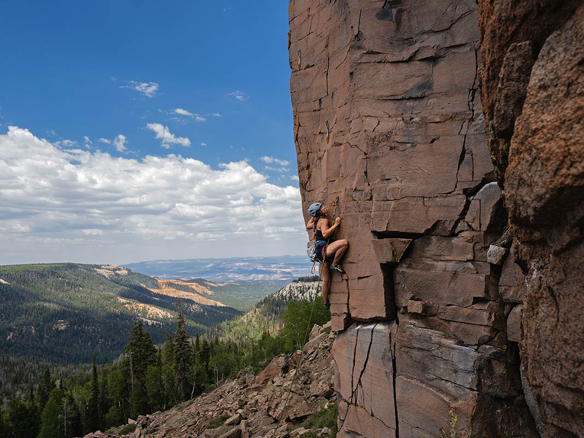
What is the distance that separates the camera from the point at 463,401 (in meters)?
7.72

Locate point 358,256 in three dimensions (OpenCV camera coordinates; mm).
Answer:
(1770, 1001, 9811)

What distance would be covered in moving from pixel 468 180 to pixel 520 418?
5.00 m

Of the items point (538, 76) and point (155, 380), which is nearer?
point (538, 76)

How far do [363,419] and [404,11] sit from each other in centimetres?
1046

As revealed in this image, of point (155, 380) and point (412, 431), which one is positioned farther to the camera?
point (155, 380)

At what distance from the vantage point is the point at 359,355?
9742mm

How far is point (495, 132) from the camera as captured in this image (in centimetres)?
485

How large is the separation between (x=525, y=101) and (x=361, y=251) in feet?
20.1

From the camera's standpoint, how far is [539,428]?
23.9ft

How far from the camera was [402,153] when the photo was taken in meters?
9.10

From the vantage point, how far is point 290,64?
12517 millimetres

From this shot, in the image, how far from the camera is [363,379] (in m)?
9.62

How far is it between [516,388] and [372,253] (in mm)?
4081

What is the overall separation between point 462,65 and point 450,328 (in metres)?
6.03

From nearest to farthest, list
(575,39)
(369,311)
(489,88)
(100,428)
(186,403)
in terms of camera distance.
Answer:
(575,39) → (489,88) → (369,311) → (186,403) → (100,428)

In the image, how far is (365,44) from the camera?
960 centimetres

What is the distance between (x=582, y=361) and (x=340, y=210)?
6.99m

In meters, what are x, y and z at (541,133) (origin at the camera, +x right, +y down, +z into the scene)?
(2.45, -0.84, 3.65)

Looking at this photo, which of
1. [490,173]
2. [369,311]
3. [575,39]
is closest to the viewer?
[575,39]

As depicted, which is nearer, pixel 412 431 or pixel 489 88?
pixel 489 88

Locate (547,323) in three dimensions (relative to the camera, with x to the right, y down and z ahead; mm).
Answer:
(2847, 1167, 4132)

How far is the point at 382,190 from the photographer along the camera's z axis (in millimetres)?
9298
